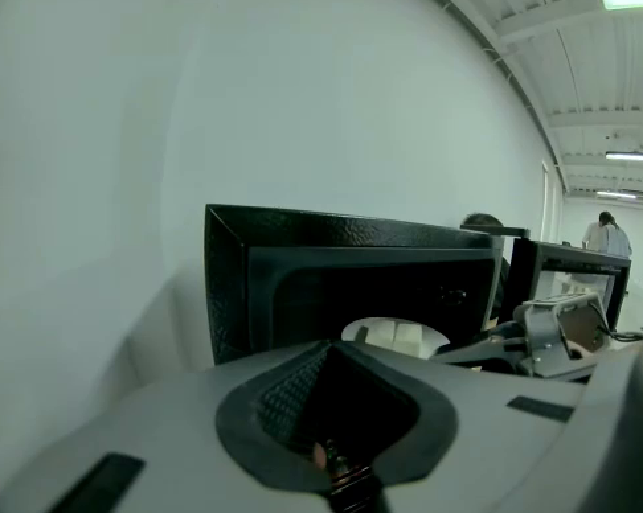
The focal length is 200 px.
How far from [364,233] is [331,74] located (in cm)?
69.4

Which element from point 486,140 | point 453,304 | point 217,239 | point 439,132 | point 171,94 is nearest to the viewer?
point 217,239

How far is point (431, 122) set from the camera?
28.23 inches

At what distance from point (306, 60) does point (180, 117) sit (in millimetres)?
418

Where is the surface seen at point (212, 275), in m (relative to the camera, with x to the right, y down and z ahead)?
(-0.056, 0.010, 0.096)

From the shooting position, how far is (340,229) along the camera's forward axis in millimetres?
119

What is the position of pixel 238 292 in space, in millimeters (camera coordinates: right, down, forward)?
(-44, 20, 102)

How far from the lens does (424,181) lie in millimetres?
746

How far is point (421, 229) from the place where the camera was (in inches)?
5.84

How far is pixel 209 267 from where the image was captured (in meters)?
0.095

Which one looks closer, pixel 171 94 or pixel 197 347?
pixel 171 94

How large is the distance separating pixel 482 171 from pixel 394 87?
2.610 ft

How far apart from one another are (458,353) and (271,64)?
770 millimetres

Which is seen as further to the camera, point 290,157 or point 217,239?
point 290,157

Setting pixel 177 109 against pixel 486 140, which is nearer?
pixel 177 109

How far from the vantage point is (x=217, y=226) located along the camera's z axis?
92 millimetres

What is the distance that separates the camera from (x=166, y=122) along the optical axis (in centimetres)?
36.6

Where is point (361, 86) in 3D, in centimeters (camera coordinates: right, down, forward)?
(13.6, -59.9, 55.7)

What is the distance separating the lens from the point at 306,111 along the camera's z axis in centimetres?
50.7

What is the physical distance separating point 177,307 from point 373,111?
0.876 metres

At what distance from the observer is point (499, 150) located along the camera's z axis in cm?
104.6

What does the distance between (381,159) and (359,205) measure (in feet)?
0.648

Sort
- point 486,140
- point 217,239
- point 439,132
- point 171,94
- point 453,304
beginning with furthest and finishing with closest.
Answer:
point 486,140 → point 439,132 → point 171,94 → point 453,304 → point 217,239
